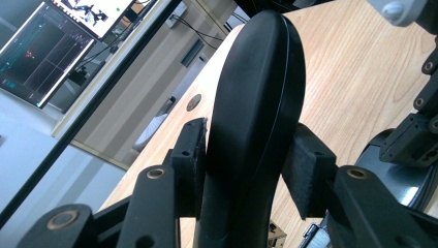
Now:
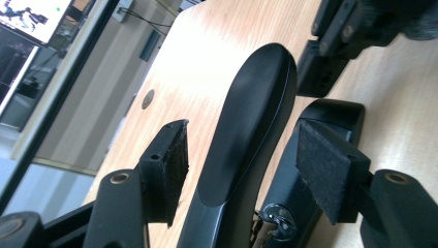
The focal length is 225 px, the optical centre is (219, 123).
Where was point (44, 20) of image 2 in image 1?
[105, 17]
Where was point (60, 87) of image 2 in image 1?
[108, 78]
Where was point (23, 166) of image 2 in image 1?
[62, 145]
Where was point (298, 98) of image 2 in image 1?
[364, 125]
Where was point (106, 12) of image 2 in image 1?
[162, 18]
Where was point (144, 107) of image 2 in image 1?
[188, 110]
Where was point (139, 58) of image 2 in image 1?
[181, 63]
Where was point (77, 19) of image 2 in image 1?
[132, 20]
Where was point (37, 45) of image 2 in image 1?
[94, 39]
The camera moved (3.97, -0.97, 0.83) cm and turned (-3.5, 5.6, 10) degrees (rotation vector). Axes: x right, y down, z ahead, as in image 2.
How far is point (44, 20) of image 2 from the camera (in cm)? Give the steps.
Same point in image 1: (105, 17)
Lens distortion: small
With the camera's turn undone = (105, 17) rotated by (3.5, -5.6, -10) degrees = (52, 18)
Parallax in x = 52 - 44 = 8 px, too small to triangulate
Estimated depth ≈ 146.3 cm
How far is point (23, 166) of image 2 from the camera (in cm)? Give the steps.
Same point in image 1: (62, 145)
Lens distortion: small
With the camera's turn undone = (62, 145) rotated by (3.5, -5.6, -10) degrees = (34, 163)
Parallax in x = 34 - 23 = 11 px
Pixels from centre = 34 - 219 = -185 px
Depth = (focal length * move right - pixels from centre * move ahead) / parallax = (225 * 3.97 - (-185) * 0.83) / 11 = (893.25 - (-153.55)) / 11 = 1046.8 / 11 = 95.2 cm
